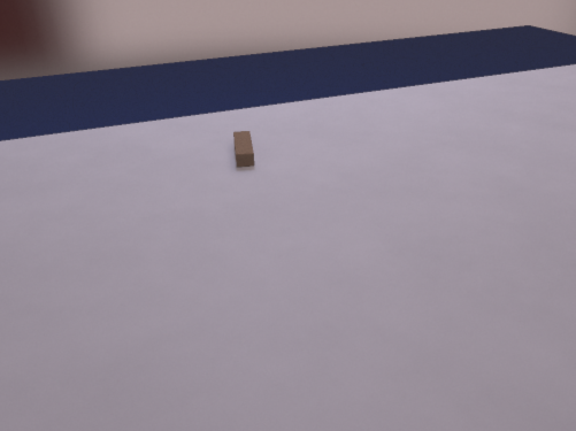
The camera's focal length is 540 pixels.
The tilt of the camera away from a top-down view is 61°.
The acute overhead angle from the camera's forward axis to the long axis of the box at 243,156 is 6°.
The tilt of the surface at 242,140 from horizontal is 0°.
